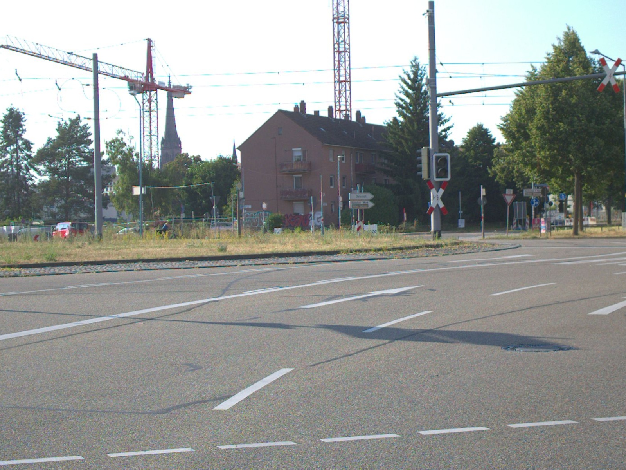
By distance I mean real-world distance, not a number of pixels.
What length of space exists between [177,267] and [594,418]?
21.7 meters

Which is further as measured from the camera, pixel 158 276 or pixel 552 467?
pixel 158 276

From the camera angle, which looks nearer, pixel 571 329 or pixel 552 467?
pixel 552 467

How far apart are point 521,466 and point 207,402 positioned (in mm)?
3363

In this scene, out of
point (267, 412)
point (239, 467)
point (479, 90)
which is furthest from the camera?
point (479, 90)

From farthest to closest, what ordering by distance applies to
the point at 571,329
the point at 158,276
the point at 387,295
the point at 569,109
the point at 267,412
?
the point at 569,109 → the point at 158,276 → the point at 387,295 → the point at 571,329 → the point at 267,412

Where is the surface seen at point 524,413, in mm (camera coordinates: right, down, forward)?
(1570, 1318, 9974)

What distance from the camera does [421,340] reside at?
1542 cm

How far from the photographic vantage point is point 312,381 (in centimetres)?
1195

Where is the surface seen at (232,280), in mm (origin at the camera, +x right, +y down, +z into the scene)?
(-1602, 901, 26670)

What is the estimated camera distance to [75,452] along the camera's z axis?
27.9ft

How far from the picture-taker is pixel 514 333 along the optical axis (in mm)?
16198

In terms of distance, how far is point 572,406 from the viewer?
34.6ft

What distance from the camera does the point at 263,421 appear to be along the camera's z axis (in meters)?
9.73

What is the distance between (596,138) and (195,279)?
2092 inches

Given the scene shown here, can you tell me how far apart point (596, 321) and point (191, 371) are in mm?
6867

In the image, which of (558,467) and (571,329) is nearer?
(558,467)

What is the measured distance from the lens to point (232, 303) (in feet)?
69.0

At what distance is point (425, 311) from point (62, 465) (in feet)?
38.4

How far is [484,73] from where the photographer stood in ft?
159

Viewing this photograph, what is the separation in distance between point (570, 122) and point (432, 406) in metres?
68.6

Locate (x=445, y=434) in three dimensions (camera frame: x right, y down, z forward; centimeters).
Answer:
(90, 136, 918)

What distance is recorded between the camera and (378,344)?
49.3ft
